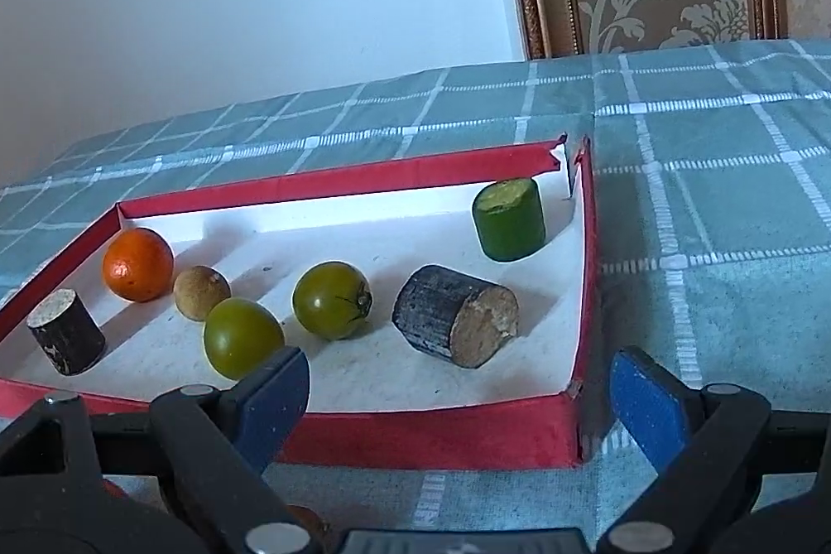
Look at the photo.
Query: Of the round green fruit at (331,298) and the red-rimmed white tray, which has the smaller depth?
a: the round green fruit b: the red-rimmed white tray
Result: b
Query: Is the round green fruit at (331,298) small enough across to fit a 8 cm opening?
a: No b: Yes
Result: b
